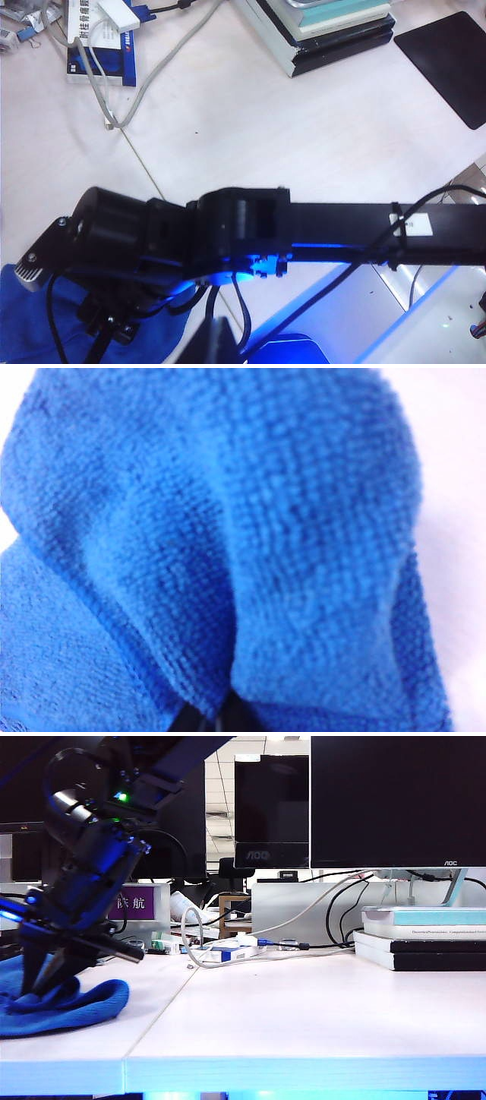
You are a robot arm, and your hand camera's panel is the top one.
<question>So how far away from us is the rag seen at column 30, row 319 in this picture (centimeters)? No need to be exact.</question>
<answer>Estimated at 37 centimeters.</answer>
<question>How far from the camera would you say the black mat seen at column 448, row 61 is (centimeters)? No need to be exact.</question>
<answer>81 centimeters or so.</answer>
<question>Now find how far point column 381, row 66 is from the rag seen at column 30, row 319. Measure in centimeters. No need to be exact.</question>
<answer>Roughly 75 centimeters.</answer>
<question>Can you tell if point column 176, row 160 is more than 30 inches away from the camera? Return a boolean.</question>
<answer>false</answer>
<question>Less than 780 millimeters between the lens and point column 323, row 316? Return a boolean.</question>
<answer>false</answer>
